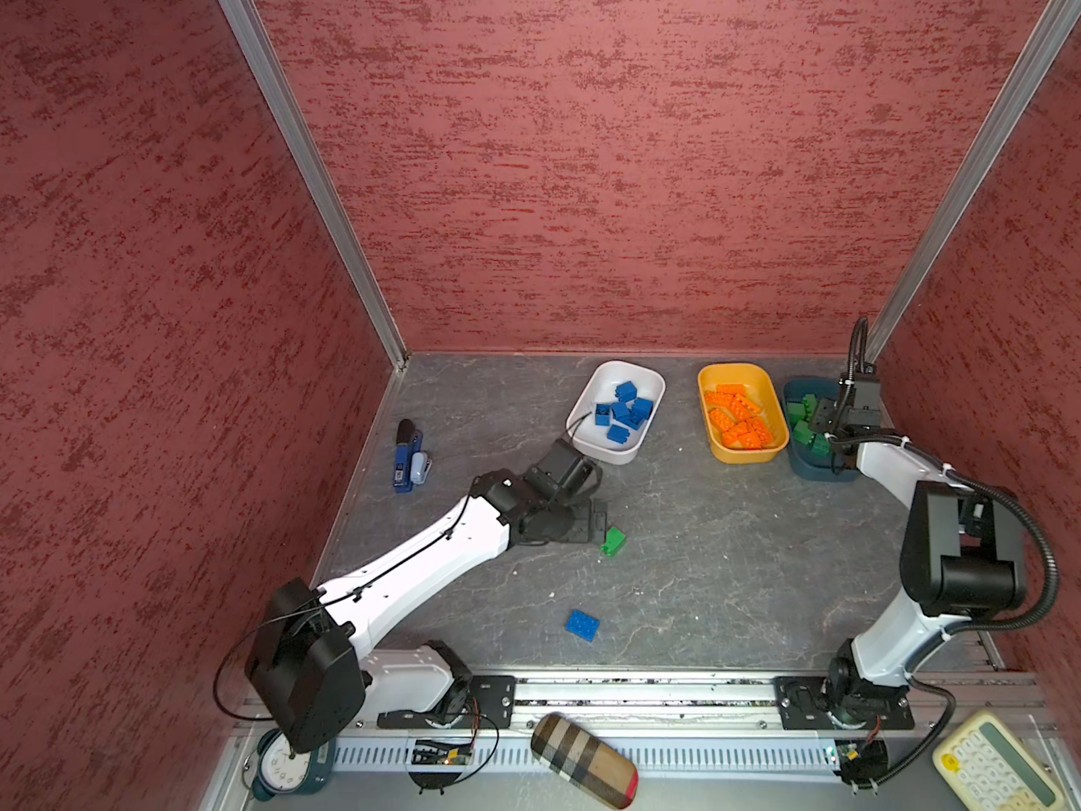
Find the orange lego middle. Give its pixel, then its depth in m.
(740, 438), 1.079 m
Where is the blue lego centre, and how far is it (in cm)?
(641, 409), 109.7 cm
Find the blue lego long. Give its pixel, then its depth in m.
(626, 389), 1.142 m
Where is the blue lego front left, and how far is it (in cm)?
(582, 624), 81.2 cm
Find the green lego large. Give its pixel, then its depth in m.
(612, 539), 0.904 m
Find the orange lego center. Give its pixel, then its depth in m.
(718, 415), 1.098 m
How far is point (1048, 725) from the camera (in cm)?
75.5
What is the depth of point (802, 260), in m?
1.06
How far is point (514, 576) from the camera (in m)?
0.88
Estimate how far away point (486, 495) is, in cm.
55.6
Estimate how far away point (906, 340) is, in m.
1.13
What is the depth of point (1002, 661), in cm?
84.3
